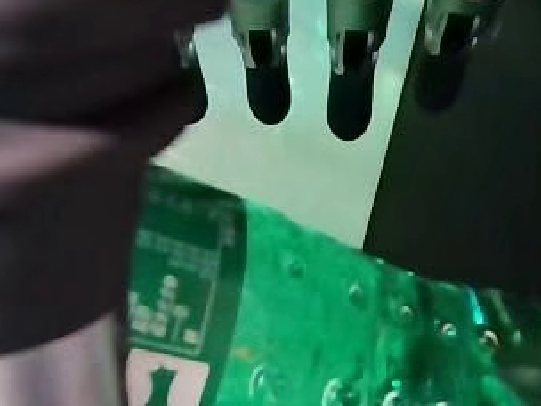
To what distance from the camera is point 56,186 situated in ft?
0.18

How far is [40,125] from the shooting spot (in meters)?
0.05

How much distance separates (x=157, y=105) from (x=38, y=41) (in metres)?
0.01

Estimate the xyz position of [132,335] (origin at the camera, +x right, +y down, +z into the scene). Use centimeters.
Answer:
(-2.4, 2.4, 9.7)

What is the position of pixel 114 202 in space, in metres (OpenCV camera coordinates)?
(-0.017, 0.000, 0.061)

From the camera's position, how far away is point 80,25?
0.05m

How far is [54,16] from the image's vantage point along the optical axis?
0.155 ft

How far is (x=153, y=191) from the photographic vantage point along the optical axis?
0.11 meters

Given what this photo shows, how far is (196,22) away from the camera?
2.35 inches

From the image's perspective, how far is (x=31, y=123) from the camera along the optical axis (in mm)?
52

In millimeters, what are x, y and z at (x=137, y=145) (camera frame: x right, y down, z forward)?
(-14, -6, 59)

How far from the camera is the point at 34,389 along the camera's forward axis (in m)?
0.07

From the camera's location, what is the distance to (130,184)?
0.06m
